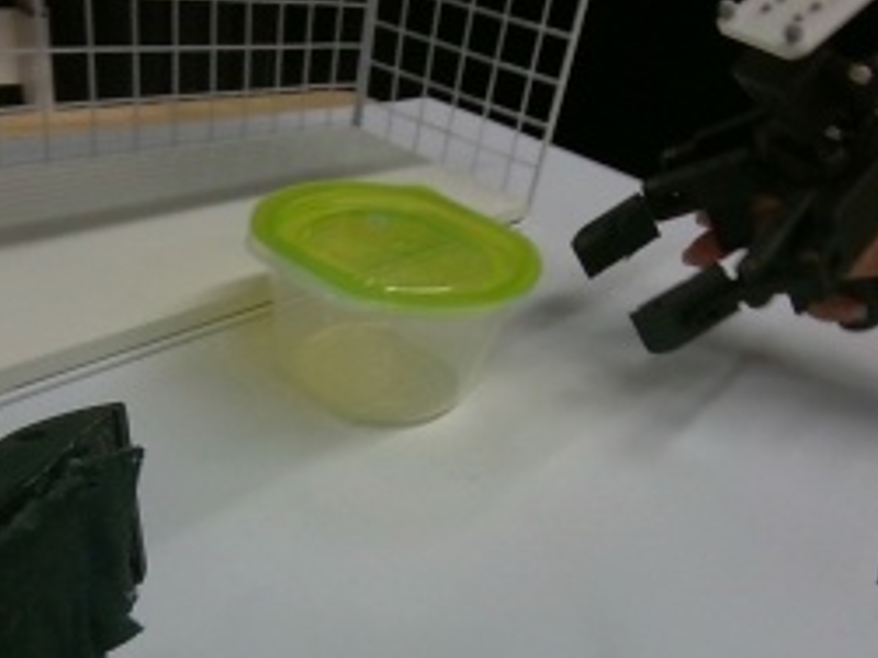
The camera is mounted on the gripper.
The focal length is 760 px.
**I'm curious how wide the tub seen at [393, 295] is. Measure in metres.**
0.097 metres

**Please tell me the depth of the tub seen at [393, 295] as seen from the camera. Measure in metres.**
0.243 metres

